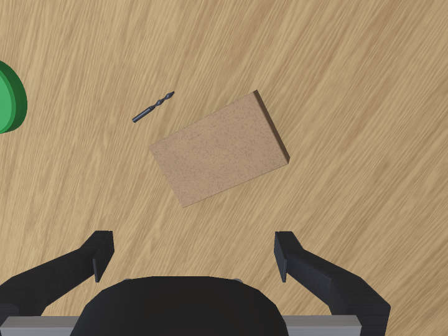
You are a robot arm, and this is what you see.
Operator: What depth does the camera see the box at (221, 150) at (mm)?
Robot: Approximately 332 millimetres
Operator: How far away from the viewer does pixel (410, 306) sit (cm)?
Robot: Approximately 35.9 centimetres
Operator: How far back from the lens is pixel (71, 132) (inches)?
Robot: Approximately 15.7 inches
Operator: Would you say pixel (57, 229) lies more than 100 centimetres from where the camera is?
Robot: No
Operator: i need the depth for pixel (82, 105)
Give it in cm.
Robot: Approximately 38.5 centimetres
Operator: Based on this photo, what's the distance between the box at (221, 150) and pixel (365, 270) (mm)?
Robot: Approximately 203 millimetres
